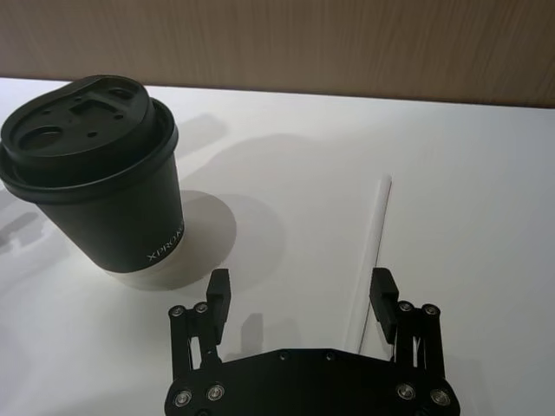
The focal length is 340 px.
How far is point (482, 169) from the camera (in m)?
0.31
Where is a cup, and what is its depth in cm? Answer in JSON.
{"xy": [88, 147], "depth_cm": 15.2}
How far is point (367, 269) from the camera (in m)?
0.24
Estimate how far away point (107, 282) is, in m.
0.22
